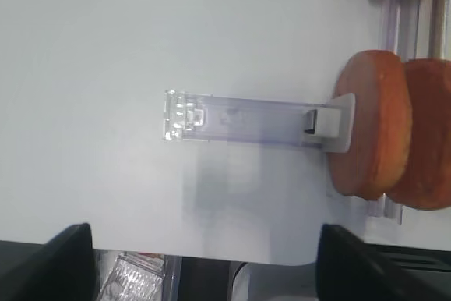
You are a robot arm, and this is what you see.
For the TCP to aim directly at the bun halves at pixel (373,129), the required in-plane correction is 3.7 inches right and 0.1 inches up.
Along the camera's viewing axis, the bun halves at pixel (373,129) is 8.4 inches out.
